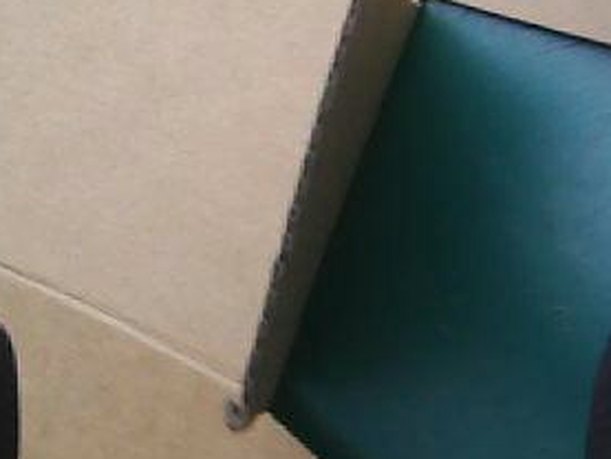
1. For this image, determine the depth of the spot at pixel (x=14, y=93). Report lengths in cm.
29.7 centimetres
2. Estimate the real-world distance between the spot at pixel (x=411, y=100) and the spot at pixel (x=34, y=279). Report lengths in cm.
11.3 centimetres
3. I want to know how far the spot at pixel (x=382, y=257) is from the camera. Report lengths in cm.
25.1 centimetres
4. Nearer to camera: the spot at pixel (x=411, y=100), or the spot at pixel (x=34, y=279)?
The spot at pixel (x=411, y=100)
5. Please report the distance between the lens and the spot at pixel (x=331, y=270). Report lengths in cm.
25.6 centimetres
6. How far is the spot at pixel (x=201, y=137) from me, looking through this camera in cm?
27.2 centimetres
